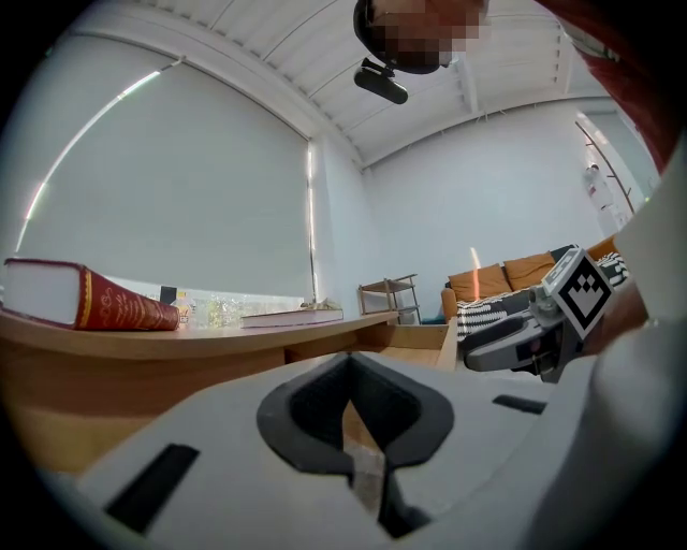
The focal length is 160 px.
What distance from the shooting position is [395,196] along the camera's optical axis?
82.53 inches

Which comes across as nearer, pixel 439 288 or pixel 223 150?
pixel 223 150

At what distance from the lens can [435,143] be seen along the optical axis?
1.842 m

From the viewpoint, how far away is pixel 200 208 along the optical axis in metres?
0.641

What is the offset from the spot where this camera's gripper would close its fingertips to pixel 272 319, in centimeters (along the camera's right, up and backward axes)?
(-17.8, -5.5, -24.2)

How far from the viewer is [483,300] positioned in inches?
41.39

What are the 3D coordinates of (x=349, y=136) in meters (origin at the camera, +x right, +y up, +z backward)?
(0.066, 2.062, -2.028)

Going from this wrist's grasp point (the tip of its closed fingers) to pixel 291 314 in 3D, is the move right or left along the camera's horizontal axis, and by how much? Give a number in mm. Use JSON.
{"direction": "left", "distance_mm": 125}

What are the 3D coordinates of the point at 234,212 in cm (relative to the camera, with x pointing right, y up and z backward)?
(-64.5, 35.7, -80.8)

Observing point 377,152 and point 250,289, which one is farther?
point 377,152

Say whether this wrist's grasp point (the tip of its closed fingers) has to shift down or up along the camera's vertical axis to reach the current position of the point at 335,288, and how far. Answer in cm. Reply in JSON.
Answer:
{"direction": "down", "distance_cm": 5.5}

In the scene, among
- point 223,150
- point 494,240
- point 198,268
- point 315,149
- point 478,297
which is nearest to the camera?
point 198,268

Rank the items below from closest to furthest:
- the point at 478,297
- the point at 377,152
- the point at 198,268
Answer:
the point at 198,268 → the point at 478,297 → the point at 377,152

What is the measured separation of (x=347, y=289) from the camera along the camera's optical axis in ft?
3.951

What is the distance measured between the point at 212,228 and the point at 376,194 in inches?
85.53

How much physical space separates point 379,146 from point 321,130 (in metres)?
1.059

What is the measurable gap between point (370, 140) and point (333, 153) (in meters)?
0.988

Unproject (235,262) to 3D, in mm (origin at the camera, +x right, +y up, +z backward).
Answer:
(-586, 57, -773)

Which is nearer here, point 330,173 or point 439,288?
point 330,173

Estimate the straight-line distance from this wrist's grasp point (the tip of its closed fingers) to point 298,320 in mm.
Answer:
247

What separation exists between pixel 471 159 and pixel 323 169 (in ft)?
6.360

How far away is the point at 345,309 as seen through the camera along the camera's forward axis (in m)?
1.119

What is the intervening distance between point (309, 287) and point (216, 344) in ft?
3.612

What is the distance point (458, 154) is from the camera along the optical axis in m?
1.645

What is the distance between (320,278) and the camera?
4.043 ft

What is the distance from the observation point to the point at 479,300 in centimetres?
116.6

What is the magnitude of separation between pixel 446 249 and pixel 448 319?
3.194 ft
